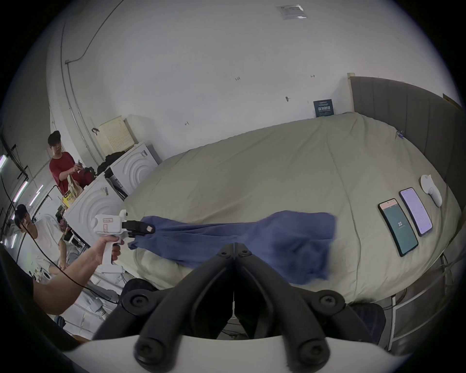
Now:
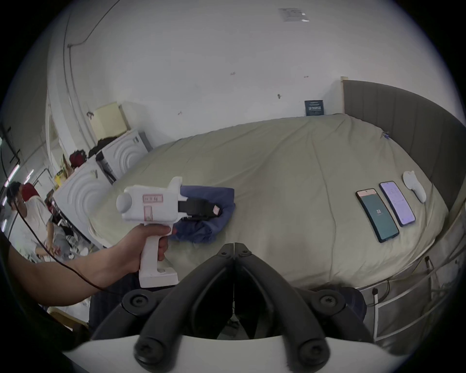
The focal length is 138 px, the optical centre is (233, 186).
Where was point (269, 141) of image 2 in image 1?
[284, 150]
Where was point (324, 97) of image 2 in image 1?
[332, 96]
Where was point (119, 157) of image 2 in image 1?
[128, 172]
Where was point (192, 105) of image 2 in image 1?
[199, 115]
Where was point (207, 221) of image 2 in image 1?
hidden
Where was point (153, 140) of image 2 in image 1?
[162, 153]
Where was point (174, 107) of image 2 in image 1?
[181, 117]
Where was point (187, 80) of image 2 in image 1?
[191, 89]
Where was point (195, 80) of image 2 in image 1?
[199, 89]
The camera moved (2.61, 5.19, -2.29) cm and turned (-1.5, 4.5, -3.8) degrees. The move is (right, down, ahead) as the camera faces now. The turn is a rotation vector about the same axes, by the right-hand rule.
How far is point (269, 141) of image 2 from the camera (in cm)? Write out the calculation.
Match in image 1: (284, 150)
Lens distortion: small
Without the rotation = (284, 150) rotated by (1.5, -4.5, 3.8) degrees = (275, 150)
Shift in y = 150 - 141 = 9 px, too small to triangulate
Depth by eye: about 64.8 cm
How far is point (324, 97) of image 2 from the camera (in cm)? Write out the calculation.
Match in image 1: (332, 96)
Lens distortion: too large to triangulate
Depth by eye: about 86.7 cm
